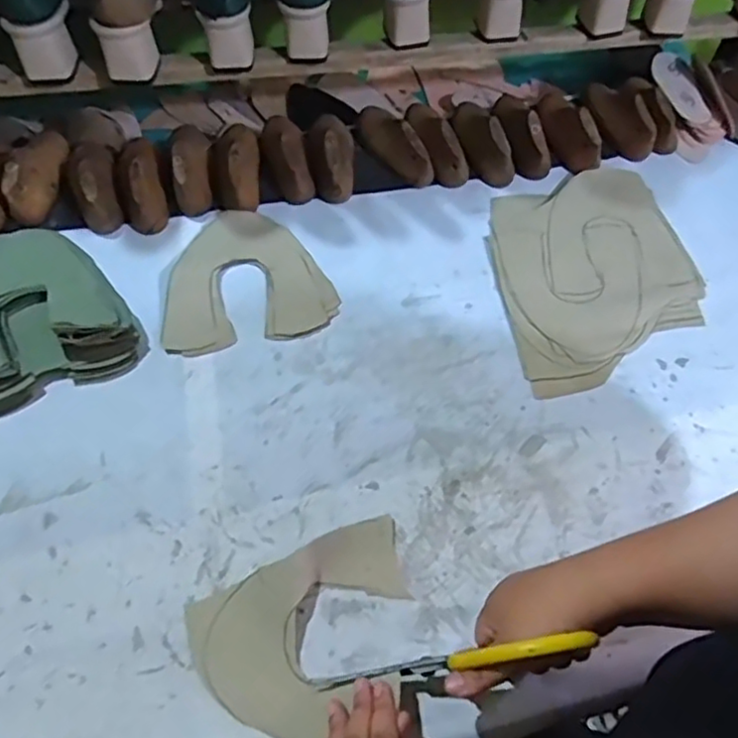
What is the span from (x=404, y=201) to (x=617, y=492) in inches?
15.88

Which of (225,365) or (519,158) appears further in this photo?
(519,158)

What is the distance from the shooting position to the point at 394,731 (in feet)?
1.491

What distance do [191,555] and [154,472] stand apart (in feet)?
0.283

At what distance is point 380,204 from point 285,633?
469mm

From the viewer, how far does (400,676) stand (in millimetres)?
493

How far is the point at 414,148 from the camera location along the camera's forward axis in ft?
2.429

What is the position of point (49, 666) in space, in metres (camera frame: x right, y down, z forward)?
(-0.246, 0.229, 0.541)

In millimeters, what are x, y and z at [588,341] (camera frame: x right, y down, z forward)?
(228, -28, 660)

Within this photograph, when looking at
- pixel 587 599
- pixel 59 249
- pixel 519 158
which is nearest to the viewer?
pixel 587 599

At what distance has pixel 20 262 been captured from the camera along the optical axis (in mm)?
683

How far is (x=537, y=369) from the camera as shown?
25.81 inches

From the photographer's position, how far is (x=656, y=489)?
0.590 metres

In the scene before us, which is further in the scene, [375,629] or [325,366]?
[325,366]

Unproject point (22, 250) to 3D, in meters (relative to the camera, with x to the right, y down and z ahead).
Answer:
(-0.351, -0.122, 0.688)

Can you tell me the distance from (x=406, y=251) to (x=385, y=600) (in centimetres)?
37.0

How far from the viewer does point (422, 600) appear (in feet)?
1.819

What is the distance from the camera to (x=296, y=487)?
60.3cm

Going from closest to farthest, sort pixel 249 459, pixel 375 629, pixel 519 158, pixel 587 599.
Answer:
1. pixel 587 599
2. pixel 375 629
3. pixel 249 459
4. pixel 519 158

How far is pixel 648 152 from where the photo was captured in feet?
2.517

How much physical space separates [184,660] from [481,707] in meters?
0.234

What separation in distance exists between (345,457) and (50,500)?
261 mm

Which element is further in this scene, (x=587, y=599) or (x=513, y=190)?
(x=513, y=190)
